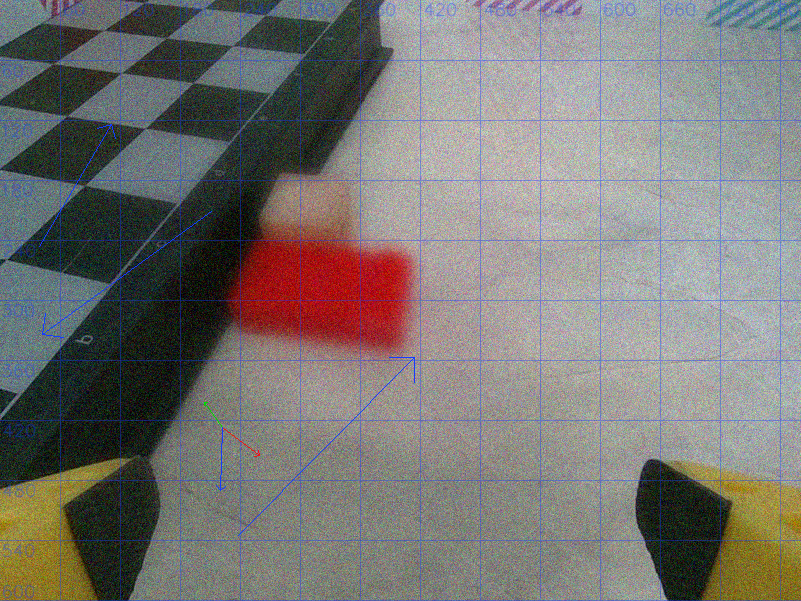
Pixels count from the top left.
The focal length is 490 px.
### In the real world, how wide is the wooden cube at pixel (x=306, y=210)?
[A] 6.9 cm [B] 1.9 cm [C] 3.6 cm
[C]

